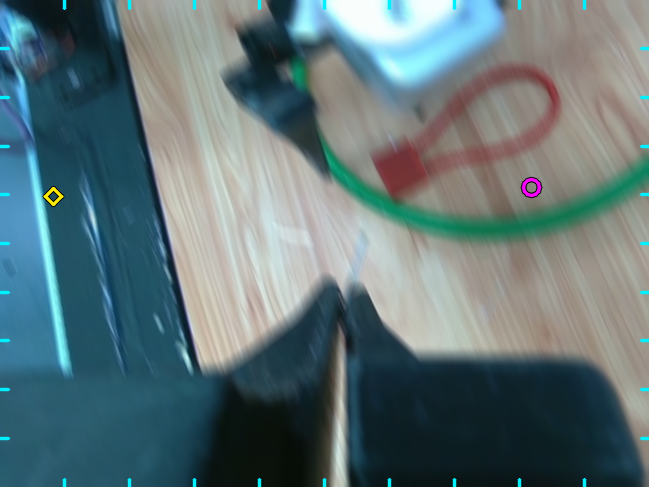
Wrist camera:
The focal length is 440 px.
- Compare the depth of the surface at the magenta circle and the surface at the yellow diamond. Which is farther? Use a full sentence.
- From the camera's viewpoint, the farther of the surface at the magenta circle and the surface at the yellow diamond is the surface at the yellow diamond.
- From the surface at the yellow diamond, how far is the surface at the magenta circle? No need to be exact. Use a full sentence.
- distance from the surface at the yellow diamond to the surface at the magenta circle is roughly 0.44 m
